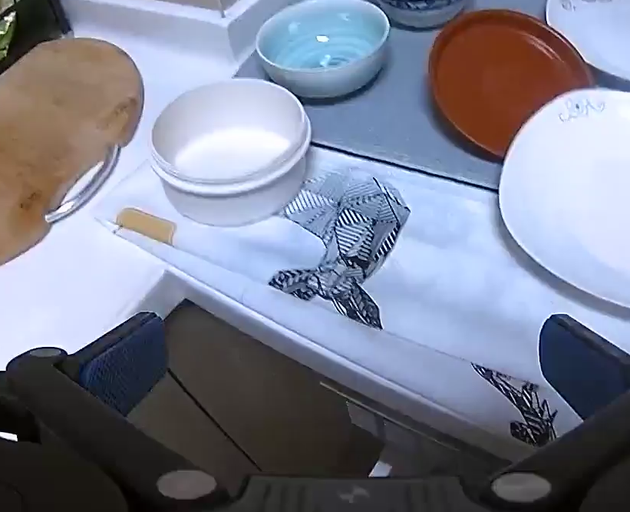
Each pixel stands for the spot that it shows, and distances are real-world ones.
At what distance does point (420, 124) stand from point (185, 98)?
0.225 metres

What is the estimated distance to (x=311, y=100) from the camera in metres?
0.569

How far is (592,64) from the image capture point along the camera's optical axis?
0.535 m

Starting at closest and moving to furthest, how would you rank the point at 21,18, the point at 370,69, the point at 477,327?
the point at 477,327
the point at 370,69
the point at 21,18

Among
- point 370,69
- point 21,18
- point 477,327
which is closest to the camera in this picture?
point 477,327

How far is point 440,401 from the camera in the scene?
1.251 feet

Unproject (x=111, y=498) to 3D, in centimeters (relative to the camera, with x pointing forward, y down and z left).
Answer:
(6.1, 2.9, 2.4)

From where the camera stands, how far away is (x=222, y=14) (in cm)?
65.5

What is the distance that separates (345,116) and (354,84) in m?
0.034

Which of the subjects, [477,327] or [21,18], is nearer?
[477,327]

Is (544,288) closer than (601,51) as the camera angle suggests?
Yes

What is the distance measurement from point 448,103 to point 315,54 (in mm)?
182

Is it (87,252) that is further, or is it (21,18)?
(21,18)

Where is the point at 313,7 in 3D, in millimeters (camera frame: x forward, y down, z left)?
(621, -283, 5)

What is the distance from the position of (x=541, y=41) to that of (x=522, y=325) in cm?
31.8

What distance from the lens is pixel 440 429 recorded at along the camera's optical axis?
398 millimetres

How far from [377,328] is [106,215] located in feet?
0.908

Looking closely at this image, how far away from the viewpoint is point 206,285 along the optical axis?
18.15 inches

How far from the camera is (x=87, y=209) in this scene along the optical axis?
53.5 cm

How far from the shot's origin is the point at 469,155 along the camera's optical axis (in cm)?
49.7

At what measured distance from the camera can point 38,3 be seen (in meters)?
0.774

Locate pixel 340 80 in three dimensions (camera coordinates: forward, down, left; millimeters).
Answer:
(538, -167, -23)

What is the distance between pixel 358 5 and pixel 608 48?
29.4cm
